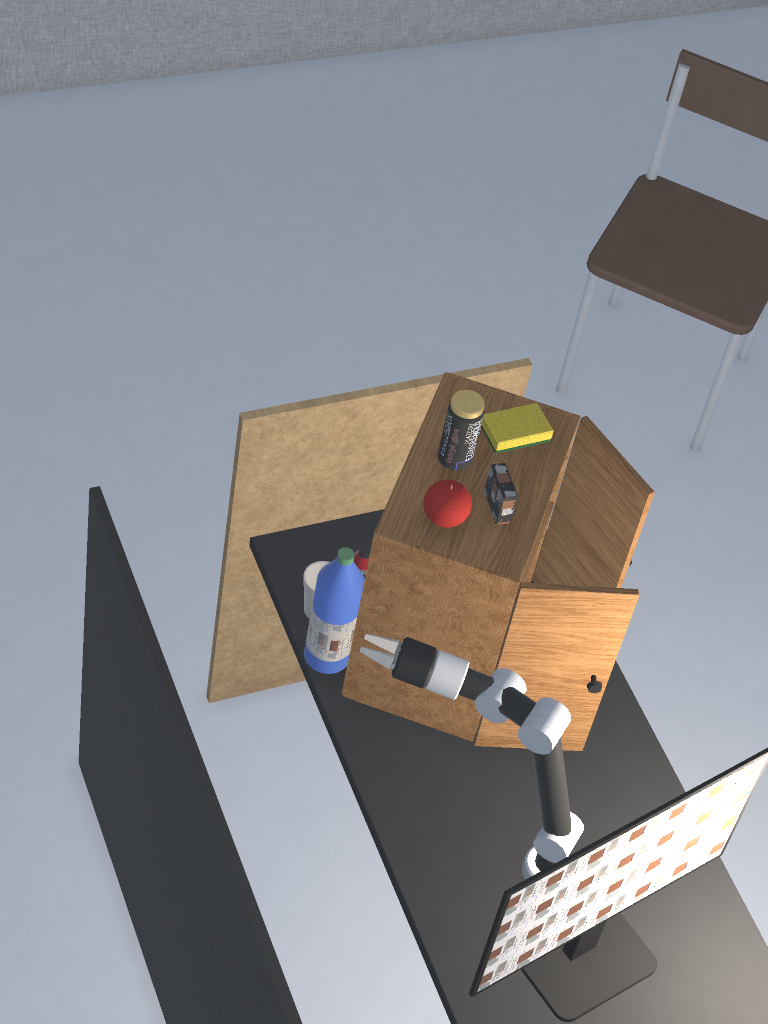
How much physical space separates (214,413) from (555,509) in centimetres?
151.2

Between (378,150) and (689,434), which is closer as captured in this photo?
(689,434)

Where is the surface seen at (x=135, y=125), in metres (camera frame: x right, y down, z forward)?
(-0.703, -1.094, 6.014)

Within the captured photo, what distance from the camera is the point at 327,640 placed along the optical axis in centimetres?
395.0

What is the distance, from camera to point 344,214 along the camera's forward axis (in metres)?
5.891

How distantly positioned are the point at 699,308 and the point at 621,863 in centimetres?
205.9

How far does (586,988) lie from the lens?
3.664m

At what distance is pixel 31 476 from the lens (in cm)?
514.4

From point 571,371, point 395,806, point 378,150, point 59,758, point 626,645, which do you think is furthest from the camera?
point 378,150

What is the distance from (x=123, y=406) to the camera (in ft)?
17.479

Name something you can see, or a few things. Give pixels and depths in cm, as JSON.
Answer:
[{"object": "bottle", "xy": [334, 614], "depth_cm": 388.8}, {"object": "box", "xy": [500, 493], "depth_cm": 363.7}]

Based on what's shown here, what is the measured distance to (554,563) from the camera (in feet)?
13.589

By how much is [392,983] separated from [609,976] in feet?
2.714

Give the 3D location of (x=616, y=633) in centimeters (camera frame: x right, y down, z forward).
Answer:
(40.6, 21.2, 370.6)

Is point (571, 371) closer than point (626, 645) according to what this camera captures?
No

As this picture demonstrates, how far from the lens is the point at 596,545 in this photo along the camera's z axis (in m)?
3.986

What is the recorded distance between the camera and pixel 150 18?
598.7 cm

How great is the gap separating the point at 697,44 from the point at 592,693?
10.953ft
